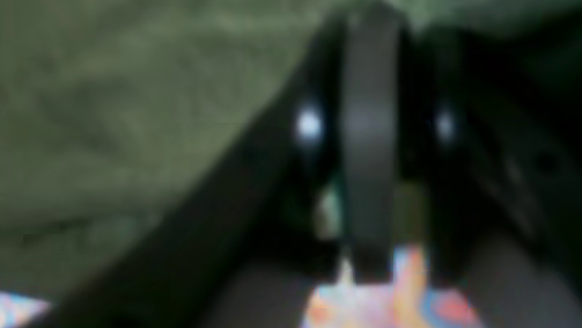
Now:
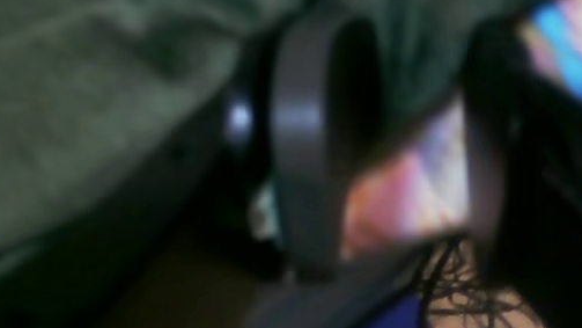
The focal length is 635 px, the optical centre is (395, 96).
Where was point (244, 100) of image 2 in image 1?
on the gripper
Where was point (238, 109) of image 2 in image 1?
on the gripper
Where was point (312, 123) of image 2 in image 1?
moved
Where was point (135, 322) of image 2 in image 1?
on the gripper
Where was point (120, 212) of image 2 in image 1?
on the gripper
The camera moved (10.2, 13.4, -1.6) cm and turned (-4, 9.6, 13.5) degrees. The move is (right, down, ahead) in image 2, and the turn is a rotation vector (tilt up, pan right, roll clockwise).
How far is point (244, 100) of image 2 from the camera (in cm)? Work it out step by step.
Same point in image 1: it moves with the camera, so can't triangulate
Depth by eye ≈ 8.8 cm
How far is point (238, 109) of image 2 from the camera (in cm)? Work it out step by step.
Same point in image 1: it moves with the camera, so can't triangulate
Depth by eye ≈ 8.8 cm
